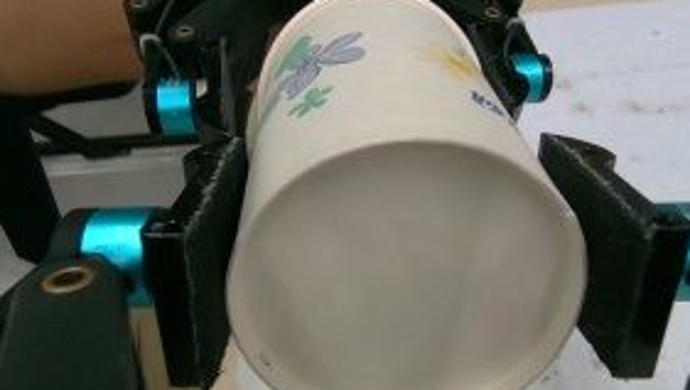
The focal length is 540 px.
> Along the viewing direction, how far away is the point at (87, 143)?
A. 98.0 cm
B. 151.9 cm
B
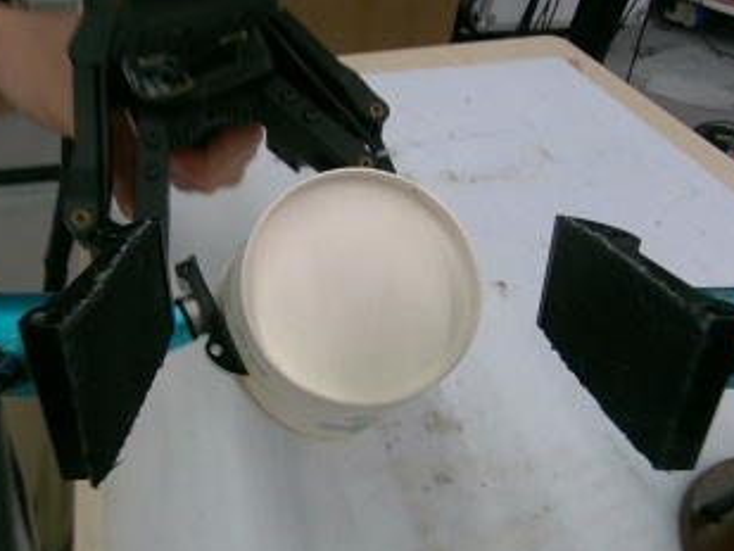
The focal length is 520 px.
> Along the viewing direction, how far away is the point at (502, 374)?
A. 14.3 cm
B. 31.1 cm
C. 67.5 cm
B
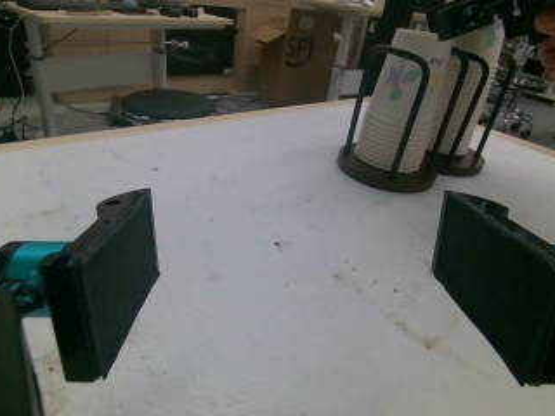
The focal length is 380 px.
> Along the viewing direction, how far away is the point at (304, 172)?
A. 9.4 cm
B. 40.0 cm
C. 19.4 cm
B
